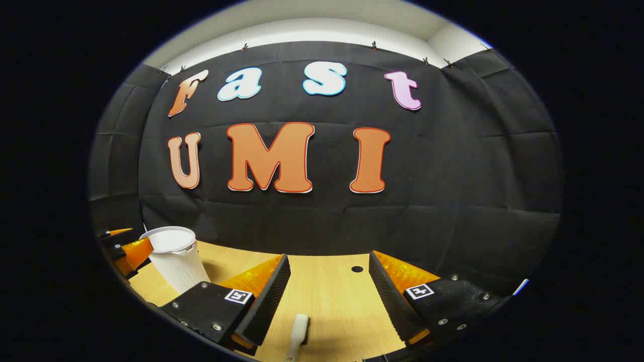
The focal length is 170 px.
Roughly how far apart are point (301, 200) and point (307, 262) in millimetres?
324

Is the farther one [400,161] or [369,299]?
[400,161]

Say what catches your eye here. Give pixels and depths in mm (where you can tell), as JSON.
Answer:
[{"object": "light wooden desk", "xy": [332, 296], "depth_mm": 431}, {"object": "bin", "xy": [176, 259]}, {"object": "white broom handle", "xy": [299, 334]}]

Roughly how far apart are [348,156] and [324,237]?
392mm

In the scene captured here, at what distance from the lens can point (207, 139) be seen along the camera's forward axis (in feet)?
1.777

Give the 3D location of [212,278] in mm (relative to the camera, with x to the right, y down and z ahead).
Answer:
(-435, 420, 416)

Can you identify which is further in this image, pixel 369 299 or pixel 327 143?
pixel 327 143

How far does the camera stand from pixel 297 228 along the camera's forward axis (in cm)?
64.1

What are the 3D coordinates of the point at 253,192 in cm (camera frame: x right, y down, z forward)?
(-27.2, 3.3, 59.6)

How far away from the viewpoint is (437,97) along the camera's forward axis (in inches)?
24.36

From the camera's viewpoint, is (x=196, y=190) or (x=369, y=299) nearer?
(x=369, y=299)

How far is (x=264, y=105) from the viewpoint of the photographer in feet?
1.820

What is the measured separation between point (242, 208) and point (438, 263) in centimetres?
110.5

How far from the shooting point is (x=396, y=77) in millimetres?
596

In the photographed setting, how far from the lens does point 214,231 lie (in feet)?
2.054

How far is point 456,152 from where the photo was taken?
63.3 centimetres

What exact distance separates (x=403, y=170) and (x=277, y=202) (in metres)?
0.549

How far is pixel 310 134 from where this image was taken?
1.897 feet
